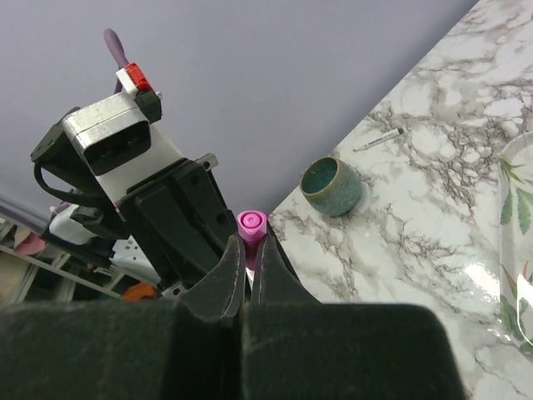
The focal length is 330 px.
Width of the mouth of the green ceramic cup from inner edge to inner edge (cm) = 8.4
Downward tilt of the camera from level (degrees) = 31
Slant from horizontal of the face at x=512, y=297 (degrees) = 5
